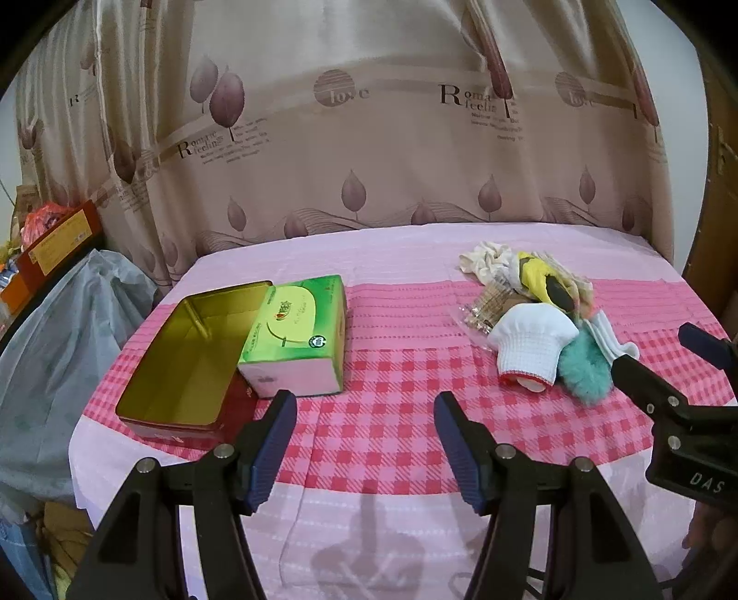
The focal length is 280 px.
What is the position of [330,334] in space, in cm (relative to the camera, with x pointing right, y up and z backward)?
(-3.1, -1.6, -26.0)

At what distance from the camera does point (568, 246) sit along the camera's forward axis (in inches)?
17.19

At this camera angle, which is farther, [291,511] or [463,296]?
[463,296]

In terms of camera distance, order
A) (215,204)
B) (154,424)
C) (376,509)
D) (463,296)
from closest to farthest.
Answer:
(376,509)
(154,424)
(463,296)
(215,204)

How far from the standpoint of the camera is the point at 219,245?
0.659 meters

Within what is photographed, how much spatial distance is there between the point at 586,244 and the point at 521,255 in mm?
322

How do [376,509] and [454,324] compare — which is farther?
[454,324]

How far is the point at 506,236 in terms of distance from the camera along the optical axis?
19.06 inches

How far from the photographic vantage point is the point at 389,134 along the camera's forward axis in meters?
0.453

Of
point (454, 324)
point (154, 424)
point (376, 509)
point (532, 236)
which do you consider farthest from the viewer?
point (532, 236)

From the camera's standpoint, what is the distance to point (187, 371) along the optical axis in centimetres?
33.5

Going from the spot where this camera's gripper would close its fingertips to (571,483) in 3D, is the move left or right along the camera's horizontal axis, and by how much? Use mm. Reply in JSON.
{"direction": "right", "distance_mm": 60}

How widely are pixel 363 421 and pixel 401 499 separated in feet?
0.272

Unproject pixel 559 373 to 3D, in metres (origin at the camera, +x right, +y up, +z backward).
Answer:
(0.191, -0.054, -0.225)

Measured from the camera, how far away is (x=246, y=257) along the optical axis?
0.582 m

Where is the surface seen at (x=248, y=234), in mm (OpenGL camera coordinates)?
(-283, 203, -633)

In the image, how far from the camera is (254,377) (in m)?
0.260

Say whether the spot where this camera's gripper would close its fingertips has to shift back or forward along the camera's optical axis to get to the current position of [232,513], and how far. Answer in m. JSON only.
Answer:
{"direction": "back", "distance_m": 0.079}

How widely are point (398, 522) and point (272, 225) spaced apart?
0.624 m

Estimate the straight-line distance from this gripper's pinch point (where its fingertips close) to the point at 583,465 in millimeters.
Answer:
100

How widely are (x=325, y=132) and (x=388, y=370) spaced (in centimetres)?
45.7

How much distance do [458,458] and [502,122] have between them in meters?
0.518

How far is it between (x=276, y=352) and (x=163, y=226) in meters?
0.553

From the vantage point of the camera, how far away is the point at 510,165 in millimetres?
434

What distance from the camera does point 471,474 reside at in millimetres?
70

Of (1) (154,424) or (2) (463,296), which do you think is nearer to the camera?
(1) (154,424)

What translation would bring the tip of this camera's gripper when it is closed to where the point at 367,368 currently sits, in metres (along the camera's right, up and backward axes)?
(0.004, -0.020, -0.168)
